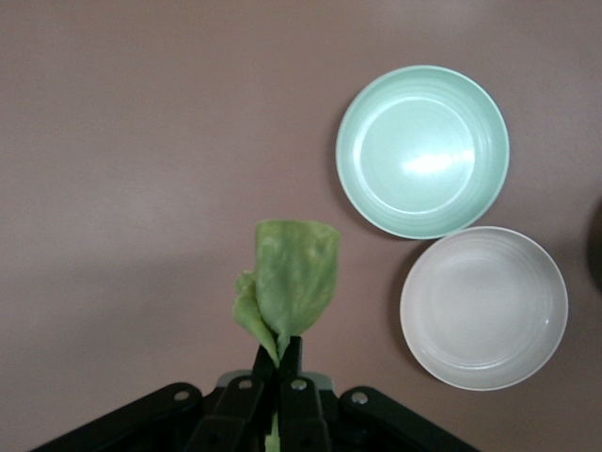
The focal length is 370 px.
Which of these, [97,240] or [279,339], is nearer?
[279,339]

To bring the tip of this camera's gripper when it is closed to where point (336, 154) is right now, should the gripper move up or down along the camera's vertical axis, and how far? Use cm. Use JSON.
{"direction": "up", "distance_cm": 14.9}

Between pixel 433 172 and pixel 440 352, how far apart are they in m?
0.220

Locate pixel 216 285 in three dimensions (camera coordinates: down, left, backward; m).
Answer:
(0.070, 0.109, -0.458)

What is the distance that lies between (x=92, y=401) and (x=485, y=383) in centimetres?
49.7

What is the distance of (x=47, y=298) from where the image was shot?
0.463 metres

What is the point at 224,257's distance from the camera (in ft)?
1.495

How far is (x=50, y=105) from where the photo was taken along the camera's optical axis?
17.63 inches

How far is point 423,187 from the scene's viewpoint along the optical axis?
442 millimetres

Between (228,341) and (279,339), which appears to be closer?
(279,339)

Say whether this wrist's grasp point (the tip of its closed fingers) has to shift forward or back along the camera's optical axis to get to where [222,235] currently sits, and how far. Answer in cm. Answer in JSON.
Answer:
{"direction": "forward", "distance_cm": 29.0}

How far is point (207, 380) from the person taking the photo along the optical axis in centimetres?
46.5

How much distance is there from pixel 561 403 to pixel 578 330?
0.096 meters

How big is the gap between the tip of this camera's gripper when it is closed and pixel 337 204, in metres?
0.304

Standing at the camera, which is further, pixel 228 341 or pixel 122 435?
pixel 228 341

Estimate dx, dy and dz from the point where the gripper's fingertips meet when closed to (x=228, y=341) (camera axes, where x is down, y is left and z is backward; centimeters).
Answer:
(7.9, 8.6, -29.8)

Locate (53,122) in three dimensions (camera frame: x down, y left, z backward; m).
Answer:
(-0.133, 0.312, -0.449)

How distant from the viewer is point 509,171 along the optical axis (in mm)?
441

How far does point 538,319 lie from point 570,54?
32.1 cm

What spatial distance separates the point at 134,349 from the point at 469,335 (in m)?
0.423

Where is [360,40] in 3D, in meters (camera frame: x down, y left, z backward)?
(-0.227, -0.068, -0.436)

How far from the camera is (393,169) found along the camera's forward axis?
440mm

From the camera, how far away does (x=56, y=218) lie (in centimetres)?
45.6

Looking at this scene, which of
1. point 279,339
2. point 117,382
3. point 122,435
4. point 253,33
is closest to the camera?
point 122,435

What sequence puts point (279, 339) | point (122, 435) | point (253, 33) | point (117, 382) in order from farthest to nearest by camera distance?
point (117, 382), point (253, 33), point (279, 339), point (122, 435)

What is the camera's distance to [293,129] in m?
0.445

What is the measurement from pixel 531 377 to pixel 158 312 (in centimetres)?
47.9
